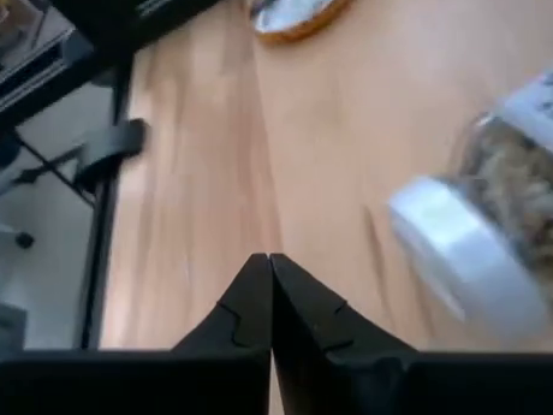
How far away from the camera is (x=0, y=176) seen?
1891 millimetres

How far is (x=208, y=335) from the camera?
6.2 centimetres

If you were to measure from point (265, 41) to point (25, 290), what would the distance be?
5.295 feet

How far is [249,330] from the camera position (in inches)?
2.52

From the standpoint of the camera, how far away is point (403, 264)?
0.131 meters

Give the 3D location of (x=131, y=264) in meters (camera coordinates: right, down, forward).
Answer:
(-0.071, 0.028, 0.185)

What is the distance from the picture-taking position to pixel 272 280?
0.086 m

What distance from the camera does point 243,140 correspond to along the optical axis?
7.45 inches

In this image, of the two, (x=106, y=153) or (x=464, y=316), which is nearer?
(x=464, y=316)

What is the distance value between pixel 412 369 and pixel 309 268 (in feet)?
0.356

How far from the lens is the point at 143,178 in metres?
0.210

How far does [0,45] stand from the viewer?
9.085 ft

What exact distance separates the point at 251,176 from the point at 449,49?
0.306ft

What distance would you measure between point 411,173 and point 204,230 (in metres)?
0.088

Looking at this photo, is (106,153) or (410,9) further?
(106,153)

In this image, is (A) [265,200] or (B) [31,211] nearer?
(A) [265,200]

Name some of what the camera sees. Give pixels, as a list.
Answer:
- clear jar (524, 172)

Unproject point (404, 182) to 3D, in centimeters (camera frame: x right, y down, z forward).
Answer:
(4.5, -0.9, 14.4)
